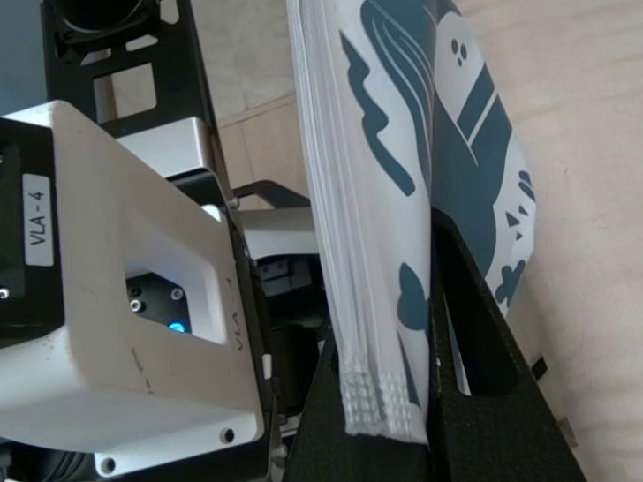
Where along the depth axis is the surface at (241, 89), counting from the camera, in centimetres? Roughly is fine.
130 centimetres
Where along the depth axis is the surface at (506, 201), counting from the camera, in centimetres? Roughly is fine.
15 centimetres
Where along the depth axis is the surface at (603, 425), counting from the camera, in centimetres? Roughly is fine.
25 centimetres
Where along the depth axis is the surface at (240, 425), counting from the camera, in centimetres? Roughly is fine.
43 centimetres
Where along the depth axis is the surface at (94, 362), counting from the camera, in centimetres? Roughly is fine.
24 centimetres
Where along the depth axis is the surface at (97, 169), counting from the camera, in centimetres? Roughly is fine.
29 centimetres
